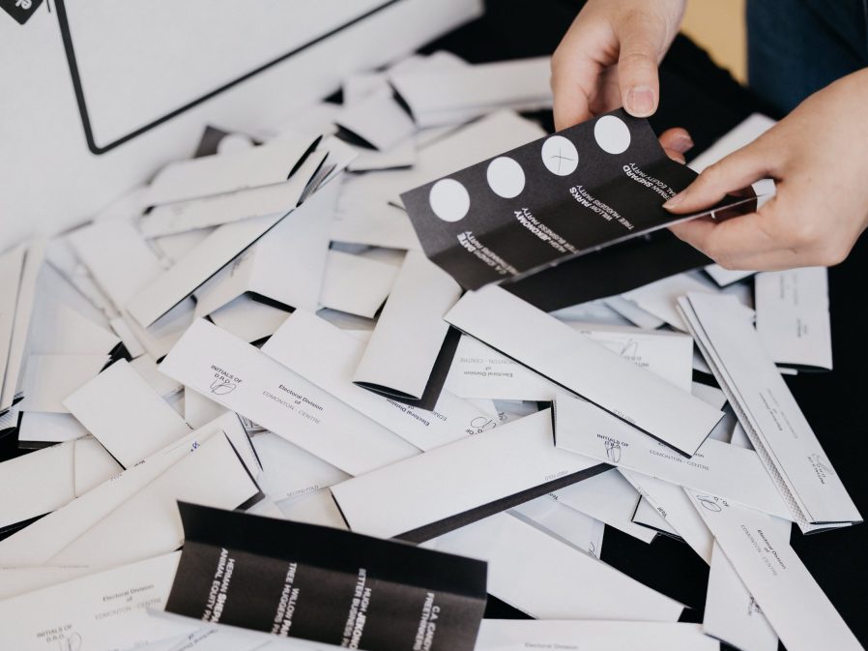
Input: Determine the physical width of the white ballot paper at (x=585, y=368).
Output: around 1.1 inches
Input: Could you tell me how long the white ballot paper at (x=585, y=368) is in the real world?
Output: around 6.1 inches
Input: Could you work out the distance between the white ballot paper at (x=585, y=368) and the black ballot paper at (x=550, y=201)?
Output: around 4.0 inches
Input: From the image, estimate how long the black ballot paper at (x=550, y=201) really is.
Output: around 6.7 inches
